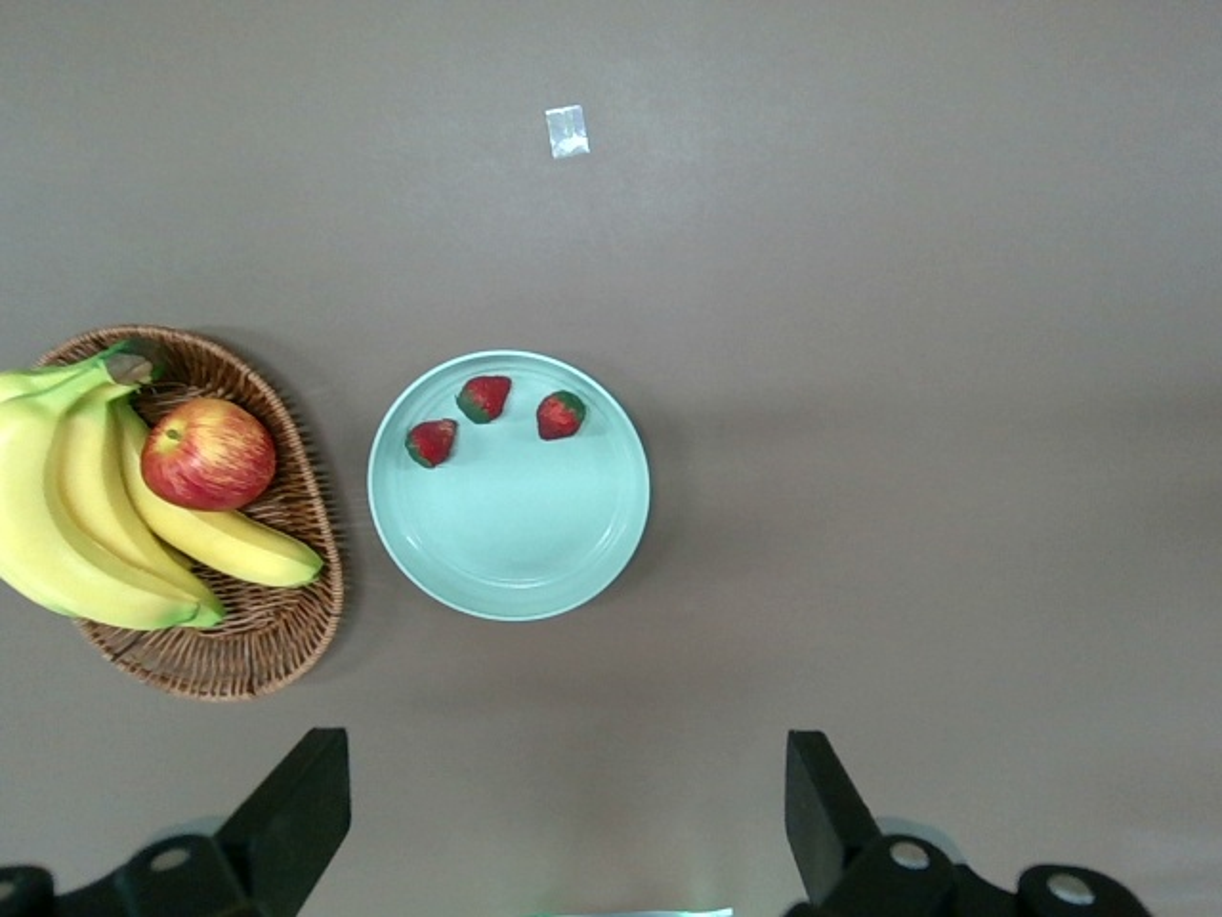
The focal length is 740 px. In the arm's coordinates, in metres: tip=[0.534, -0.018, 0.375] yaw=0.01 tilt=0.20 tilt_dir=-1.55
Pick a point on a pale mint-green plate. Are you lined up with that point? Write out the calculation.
Pale mint-green plate: at (524, 526)
Going straight down, the gripper lands at: (600, 406)
Error right in the picture ≈ -0.059 m
Error up in the picture ≈ -0.090 m
Picture right, in the arm's axes = (cos(yaw), sin(yaw)) = (cos(0.01), sin(0.01)) = (1.000, 0.010)
Picture up, in the arm's axes = (-sin(yaw), cos(yaw)) = (-0.010, 1.000)
Move = error right × picture right + error up × picture up = -0.059 × (1.000, 0.010) + (-0.090) × (-0.010, 1.000) = (-0.058, -0.091) m
New position = tip + move = (0.534, -0.018) + (-0.058, -0.091) = (0.476, -0.109) m
Distance to move = √((-0.058)² + (-0.091)²) = 0.108 m
Lined up (within 0.02 m)? 0.108 ≥ 0.02, so no
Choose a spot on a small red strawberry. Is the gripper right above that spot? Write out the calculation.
Small red strawberry: at (430, 440)
Going straight down, the gripper lands at: (600, 406)
Error right in the picture ≈ -0.116 m
Error up in the picture ≈ -0.018 m
Picture right, in the arm's axes = (cos(yaw), sin(yaw)) = (cos(0.01), sin(0.01)) = (1.000, 0.010)
Picture up, in the arm's axes = (-sin(yaw), cos(yaw)) = (-0.010, 1.000)
Move = error right × picture right + error up × picture up = -0.116 × (1.000, 0.010) + (-0.018) × (-0.010, 1.000) = (-0.116, -0.019) m
New position = tip + move = (0.534, -0.018) + (-0.116, -0.019) = (0.418, -0.037) m
Distance to move = √((-0.116)² + (-0.019)²) = 0.118 m
Lined up (within 0.02 m)? 0.118 ≥ 0.02, so no
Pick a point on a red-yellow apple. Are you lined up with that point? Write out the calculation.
Red-yellow apple: at (210, 453)
Going straight down, the gripper lands at: (600, 406)
Error right in the picture ≈ -0.243 m
Error up in the picture ≈ -0.014 m
Picture right, in the arm's axes = (cos(yaw), sin(yaw)) = (cos(0.01), sin(0.01)) = (1.000, 0.010)
Picture up, in the arm's axes = (-sin(yaw), cos(yaw)) = (-0.010, 1.000)
Move = error right × picture right + error up × picture up = -0.243 × (1.000, 0.010) + (-0.014) × (-0.010, 1.000) = (-0.243, -0.016) m
New position = tip + move = (0.534, -0.018) + (-0.243, -0.016) = (0.291, -0.034) m
Distance to move = √((-0.243)² + (-0.016)²) = 0.244 m
Lined up (within 0.02 m)? 0.244 ≥ 0.02, so no
